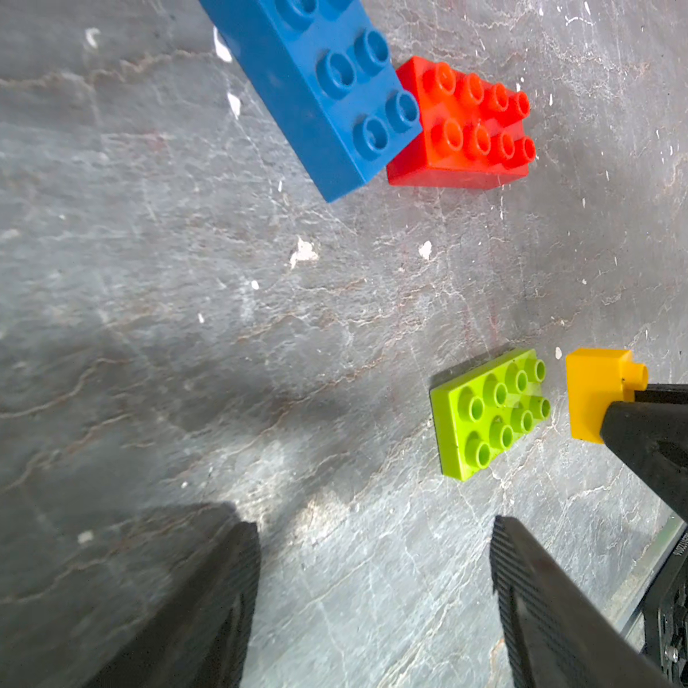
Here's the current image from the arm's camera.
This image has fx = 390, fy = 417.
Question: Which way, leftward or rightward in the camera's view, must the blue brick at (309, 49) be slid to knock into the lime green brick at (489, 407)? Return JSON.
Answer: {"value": "rightward"}

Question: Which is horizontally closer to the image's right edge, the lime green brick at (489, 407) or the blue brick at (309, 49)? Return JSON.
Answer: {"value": "the lime green brick"}

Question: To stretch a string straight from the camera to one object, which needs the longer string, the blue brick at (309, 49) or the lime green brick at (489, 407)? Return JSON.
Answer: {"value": "the lime green brick"}

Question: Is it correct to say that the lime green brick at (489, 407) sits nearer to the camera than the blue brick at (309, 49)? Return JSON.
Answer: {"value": "no"}

